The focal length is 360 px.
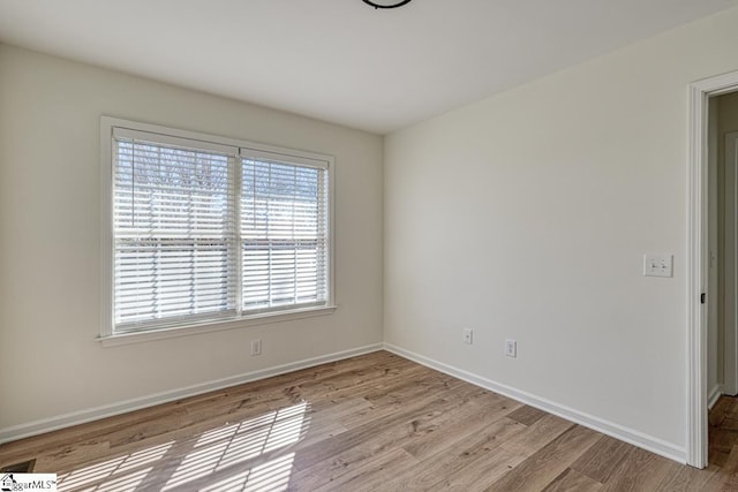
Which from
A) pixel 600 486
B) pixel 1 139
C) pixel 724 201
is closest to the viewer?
pixel 600 486

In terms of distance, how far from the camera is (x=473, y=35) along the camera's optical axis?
210 centimetres

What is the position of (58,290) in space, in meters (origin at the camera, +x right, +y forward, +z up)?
(-2.05, 2.35, -0.30)

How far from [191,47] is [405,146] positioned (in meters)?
2.19

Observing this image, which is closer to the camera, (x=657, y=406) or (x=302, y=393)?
(x=657, y=406)

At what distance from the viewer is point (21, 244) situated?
2234 millimetres

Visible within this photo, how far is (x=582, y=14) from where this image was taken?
190 centimetres

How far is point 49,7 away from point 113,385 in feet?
7.72

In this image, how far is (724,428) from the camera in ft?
7.66

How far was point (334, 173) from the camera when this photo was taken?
3.65 m

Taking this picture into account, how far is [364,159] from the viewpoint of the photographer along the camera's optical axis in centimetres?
393

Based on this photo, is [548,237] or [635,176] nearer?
[635,176]

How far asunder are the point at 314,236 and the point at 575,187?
228cm

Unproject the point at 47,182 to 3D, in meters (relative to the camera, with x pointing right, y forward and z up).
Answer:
(-2.09, 2.31, 0.41)

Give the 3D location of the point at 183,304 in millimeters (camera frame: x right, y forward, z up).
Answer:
(-1468, 2824, -466)

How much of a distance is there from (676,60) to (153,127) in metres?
3.42

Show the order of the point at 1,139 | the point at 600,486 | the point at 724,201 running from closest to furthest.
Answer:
the point at 600,486
the point at 1,139
the point at 724,201

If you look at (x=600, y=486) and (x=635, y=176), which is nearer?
(x=600, y=486)

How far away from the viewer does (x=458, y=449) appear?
214cm

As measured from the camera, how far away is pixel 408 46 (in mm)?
2229

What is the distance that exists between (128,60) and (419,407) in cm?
318

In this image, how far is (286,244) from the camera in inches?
133

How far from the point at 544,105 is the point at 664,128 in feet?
2.57
